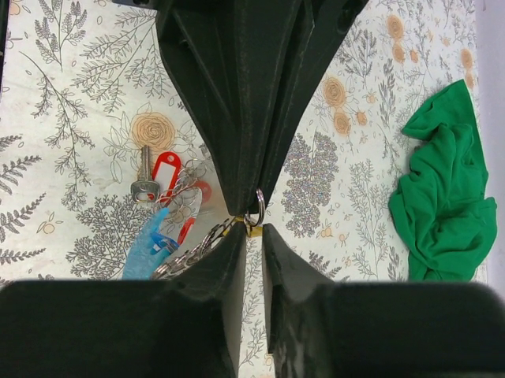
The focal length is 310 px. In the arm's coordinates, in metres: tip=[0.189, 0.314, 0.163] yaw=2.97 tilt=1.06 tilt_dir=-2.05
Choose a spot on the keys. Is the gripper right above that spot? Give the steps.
Keys: at (144, 183)
Where the gripper would land: (176, 229)
Gap right in the image ~ -0.030 m
Gap up in the image ~ 0.039 m
Image right, in the arm's axes = (cos(yaw), sin(yaw)) = (cos(2.97), sin(2.97)) = (-0.985, 0.171)
Image up, in the arm's axes = (-sin(yaw), cos(yaw)) = (-0.171, -0.985)
Move = gap right * image right + gap up * image up = -0.030 * (-0.985, 0.171) + 0.039 * (-0.171, -0.985) = (0.023, -0.044) m
New position = tip + move = (0.189, 0.314) + (0.023, -0.044) = (0.212, 0.270) m
Length of the move = sqrt(0.023**2 + (-0.044)**2) = 0.050 m
Lined up (within 0.02 m)? 0.050 >= 0.02, so no
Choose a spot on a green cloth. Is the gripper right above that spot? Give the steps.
Green cloth: at (442, 190)
Where the gripper would land: (176, 229)
Gap right in the image ~ 0.356 m
Gap up in the image ~ 0.054 m
Image right, in the arm's axes = (cos(yaw), sin(yaw)) = (cos(2.97), sin(2.97)) = (-0.985, 0.171)
Image up, in the arm's axes = (-sin(yaw), cos(yaw)) = (-0.171, -0.985)
Move = gap right * image right + gap up * image up = 0.356 * (-0.985, 0.171) + 0.054 * (-0.171, -0.985) = (-0.360, 0.008) m
New position = tip + move = (0.189, 0.314) + (-0.360, 0.008) = (-0.171, 0.322) m
Length of the move = sqrt((-0.360)**2 + 0.008**2) = 0.360 m
Lined up (within 0.02 m)? 0.360 >= 0.02, so no
